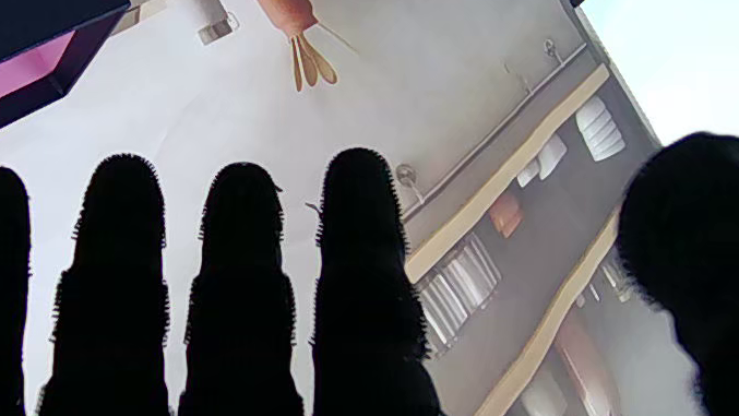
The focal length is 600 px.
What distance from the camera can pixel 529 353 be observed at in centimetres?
92.2

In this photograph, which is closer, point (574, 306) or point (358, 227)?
point (358, 227)

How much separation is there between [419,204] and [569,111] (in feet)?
1.211

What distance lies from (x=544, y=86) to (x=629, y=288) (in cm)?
35.3

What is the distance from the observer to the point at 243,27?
2.339 feet

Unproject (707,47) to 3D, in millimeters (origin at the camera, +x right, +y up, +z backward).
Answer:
(550, 272, -1123)

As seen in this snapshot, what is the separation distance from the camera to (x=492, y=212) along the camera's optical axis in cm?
90.8

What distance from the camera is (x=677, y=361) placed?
1140mm

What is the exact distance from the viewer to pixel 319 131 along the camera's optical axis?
756mm

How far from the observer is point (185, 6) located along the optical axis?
2.187 feet

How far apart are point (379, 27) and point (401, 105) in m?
0.113

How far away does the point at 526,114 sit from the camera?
3.233ft

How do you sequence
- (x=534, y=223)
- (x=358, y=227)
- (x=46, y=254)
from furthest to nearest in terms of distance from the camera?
(x=534, y=223) → (x=46, y=254) → (x=358, y=227)

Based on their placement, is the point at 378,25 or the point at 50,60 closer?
the point at 50,60

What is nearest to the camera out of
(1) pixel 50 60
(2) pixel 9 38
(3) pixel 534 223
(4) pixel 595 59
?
(2) pixel 9 38

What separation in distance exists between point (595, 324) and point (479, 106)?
0.383 meters

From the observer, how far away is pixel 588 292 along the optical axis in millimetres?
1020

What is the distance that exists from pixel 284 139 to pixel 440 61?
293 mm

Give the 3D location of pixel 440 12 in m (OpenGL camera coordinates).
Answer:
(0.100, 0.291, -0.911)

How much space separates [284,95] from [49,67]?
0.444 meters

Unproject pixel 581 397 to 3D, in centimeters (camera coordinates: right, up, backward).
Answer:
(29.6, -27.3, -97.9)

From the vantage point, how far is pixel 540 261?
37.77 inches

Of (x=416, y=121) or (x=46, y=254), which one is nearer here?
(x=46, y=254)
